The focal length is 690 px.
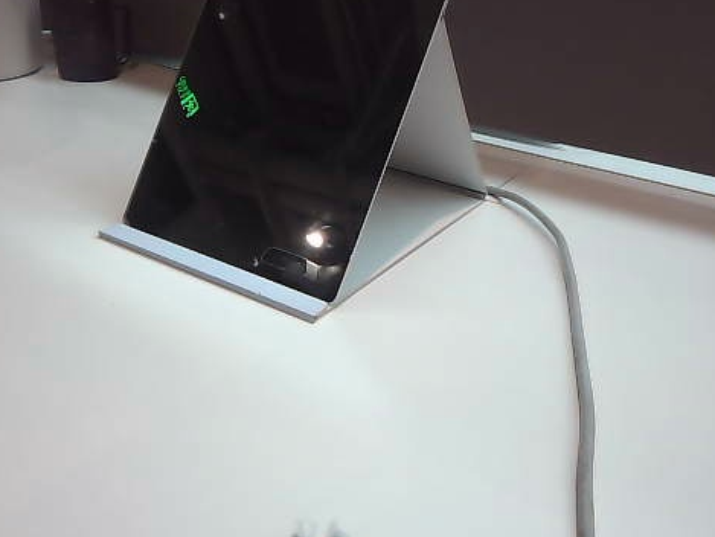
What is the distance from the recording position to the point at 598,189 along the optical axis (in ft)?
2.133

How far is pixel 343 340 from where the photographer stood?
407 millimetres

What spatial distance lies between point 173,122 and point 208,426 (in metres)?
0.264

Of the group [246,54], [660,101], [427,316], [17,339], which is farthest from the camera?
[660,101]

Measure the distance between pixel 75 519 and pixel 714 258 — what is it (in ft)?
1.563

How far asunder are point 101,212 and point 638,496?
0.409 metres

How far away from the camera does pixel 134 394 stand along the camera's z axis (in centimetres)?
35.0

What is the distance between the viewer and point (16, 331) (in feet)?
1.272

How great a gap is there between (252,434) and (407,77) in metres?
0.248

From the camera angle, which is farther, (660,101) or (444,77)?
(660,101)

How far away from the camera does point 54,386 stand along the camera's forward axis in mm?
350

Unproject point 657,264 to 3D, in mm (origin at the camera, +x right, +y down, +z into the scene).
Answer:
(228, -3, 521)

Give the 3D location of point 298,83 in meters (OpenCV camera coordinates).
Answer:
(-0.041, -0.127, 0.481)

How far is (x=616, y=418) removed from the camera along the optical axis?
14.13 inches

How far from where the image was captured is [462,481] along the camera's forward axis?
1.030 ft

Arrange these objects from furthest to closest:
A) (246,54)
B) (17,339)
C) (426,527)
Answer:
(246,54) → (17,339) → (426,527)

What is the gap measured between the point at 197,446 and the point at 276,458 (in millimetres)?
37

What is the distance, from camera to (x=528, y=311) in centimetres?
45.0

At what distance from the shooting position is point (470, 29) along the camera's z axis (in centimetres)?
70.6

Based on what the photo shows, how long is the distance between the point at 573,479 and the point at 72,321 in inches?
11.15

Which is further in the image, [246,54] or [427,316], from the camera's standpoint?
[246,54]

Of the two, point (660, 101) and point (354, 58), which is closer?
point (354, 58)

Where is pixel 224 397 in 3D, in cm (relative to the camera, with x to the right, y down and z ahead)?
(-6.7, 6.5, 35.3)
